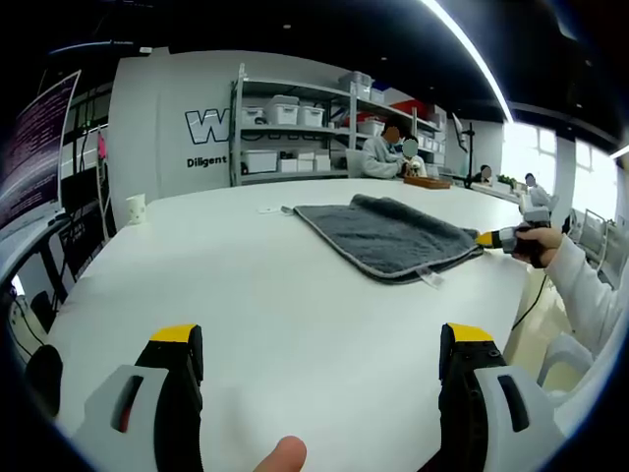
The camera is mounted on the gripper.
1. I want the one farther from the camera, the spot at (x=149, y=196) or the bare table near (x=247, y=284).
The spot at (x=149, y=196).
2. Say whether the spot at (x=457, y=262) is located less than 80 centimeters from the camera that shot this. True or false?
True.
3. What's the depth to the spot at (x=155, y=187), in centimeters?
Approx. 192.7 centimeters.
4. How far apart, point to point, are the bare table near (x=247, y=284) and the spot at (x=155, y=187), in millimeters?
Approx. 2616 millimeters.
